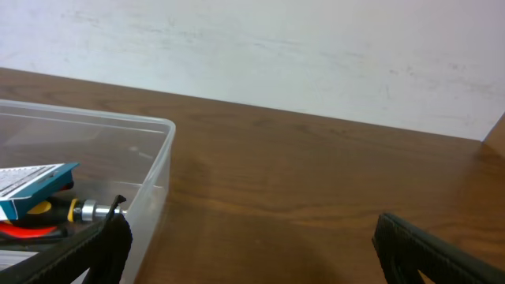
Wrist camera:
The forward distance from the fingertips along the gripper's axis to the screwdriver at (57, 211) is 0.131 m.
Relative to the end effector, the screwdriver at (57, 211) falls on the left.
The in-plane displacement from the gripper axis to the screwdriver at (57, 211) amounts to 0.197 m left and 0.101 m down.
